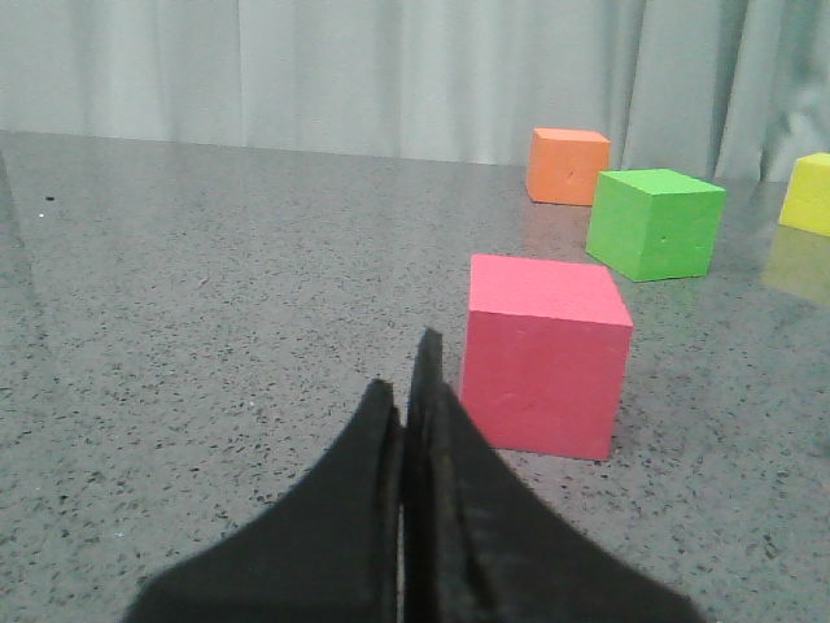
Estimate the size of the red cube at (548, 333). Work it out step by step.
True size ~ 8.2 cm
Endpoints: (537, 451), (555, 261)
Apparent size = sqrt((555 - 537)**2 + (451 - 261)**2) = 191 px
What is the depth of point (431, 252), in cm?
46.3
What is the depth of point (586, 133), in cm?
62.1
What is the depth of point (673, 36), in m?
0.687
